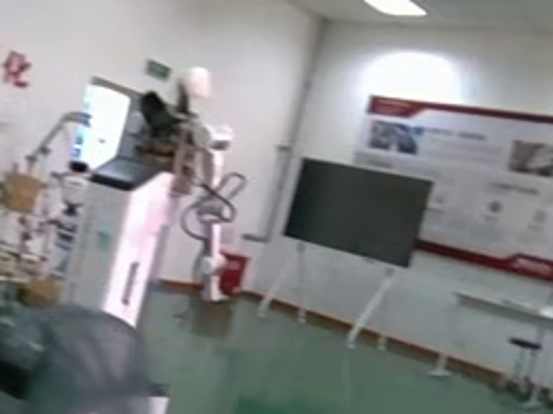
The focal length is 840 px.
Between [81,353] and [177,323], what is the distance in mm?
5976

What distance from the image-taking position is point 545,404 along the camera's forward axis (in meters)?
6.429

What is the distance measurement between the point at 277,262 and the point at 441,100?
1939mm

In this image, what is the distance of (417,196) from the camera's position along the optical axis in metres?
7.045

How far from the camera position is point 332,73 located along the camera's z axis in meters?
8.007

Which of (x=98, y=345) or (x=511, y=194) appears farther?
(x=511, y=194)

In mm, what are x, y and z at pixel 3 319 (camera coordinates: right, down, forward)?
(-89, 36, 260)

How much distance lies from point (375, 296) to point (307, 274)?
2.269ft

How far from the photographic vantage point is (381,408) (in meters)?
5.244

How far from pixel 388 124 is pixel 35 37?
3097 mm

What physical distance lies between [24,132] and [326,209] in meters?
2.649

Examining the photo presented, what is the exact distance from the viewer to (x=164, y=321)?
6.096 meters

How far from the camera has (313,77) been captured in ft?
26.528

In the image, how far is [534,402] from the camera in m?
6.458

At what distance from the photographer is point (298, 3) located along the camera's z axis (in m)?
7.903

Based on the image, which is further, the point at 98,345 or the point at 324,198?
the point at 324,198

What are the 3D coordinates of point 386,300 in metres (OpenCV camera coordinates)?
(0.912, 0.804, 7.266)

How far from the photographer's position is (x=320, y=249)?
7.582m

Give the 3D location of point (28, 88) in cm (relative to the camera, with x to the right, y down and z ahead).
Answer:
(-189.0, -91.7, 632.3)

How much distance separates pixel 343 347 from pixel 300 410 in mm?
2337

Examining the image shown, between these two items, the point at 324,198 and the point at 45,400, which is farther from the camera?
the point at 324,198
